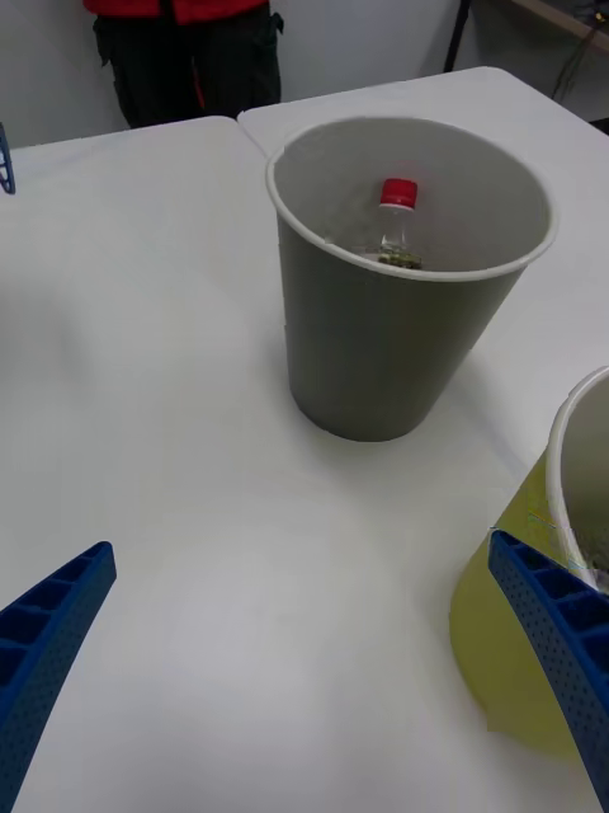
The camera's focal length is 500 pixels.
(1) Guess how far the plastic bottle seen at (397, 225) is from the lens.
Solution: About 441 mm.
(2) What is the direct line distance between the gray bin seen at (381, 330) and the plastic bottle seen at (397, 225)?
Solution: Just about 149 mm.
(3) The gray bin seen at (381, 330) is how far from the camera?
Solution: It's about 345 mm away.
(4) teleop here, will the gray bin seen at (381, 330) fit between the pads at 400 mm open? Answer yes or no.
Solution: yes
